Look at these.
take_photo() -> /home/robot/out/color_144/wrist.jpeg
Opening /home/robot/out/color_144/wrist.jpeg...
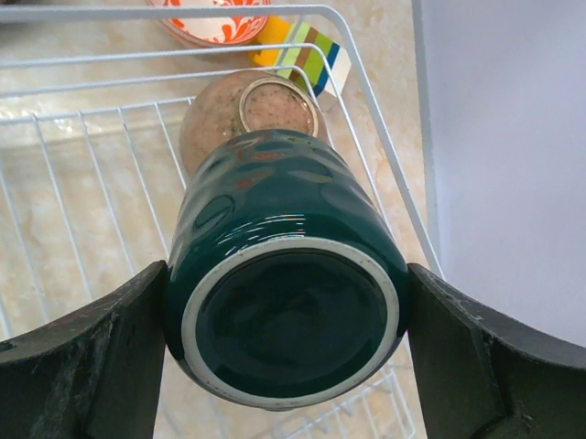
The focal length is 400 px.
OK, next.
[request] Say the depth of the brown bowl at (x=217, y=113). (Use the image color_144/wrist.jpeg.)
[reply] 29.9 centimetres.
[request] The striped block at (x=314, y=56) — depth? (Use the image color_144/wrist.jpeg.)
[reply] 41.4 centimetres.
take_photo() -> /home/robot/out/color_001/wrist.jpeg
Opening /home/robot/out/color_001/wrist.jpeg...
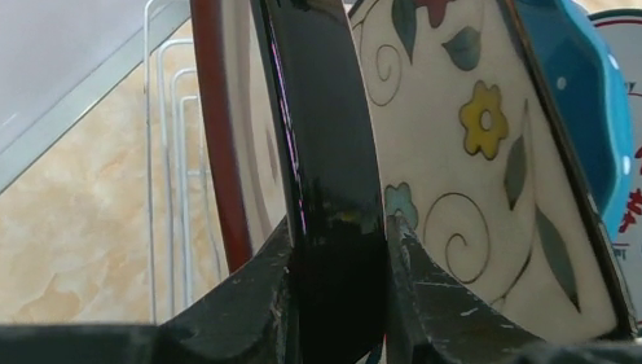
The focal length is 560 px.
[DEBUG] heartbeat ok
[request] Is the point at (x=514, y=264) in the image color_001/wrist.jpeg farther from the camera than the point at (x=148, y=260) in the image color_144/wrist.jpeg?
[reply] No.
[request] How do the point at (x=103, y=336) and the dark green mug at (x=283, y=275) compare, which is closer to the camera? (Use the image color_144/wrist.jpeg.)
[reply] The point at (x=103, y=336).
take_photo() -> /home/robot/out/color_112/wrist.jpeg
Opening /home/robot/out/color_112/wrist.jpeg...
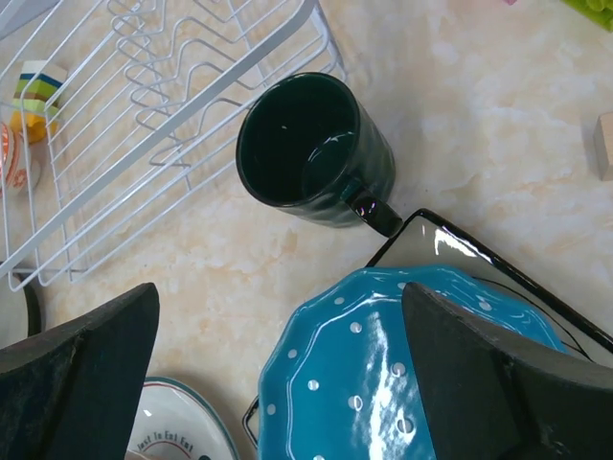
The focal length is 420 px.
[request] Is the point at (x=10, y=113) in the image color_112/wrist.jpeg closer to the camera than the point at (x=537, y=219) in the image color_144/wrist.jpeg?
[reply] No.
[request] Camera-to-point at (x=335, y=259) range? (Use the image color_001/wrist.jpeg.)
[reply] 11.2 centimetres.
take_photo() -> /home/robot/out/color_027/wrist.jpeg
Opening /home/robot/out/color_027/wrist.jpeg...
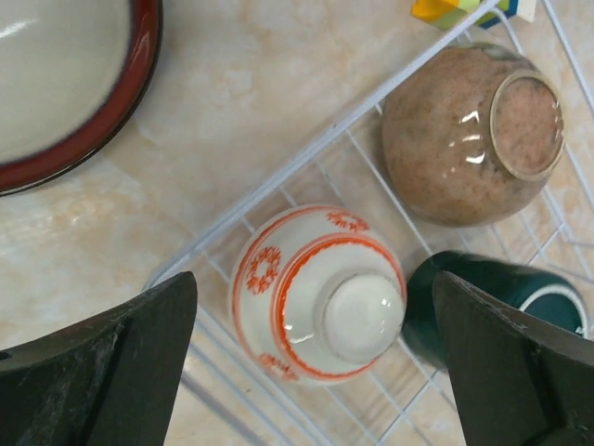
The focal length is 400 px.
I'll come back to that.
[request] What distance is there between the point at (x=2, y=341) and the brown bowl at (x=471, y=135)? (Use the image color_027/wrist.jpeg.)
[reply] 28.4 centimetres.
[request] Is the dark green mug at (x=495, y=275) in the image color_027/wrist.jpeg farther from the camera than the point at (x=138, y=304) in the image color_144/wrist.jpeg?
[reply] Yes.
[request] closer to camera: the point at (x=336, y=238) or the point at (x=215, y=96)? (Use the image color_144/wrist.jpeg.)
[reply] The point at (x=336, y=238).
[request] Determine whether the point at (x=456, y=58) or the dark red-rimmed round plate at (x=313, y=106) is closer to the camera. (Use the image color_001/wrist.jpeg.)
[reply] The dark red-rimmed round plate at (x=313, y=106).
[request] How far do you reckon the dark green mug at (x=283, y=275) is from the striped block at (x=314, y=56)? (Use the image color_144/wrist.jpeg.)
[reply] 35.2 centimetres.
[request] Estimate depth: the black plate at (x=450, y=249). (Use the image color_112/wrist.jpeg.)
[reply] 26.3 centimetres.
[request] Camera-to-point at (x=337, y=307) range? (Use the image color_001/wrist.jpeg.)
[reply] 11.4 centimetres.
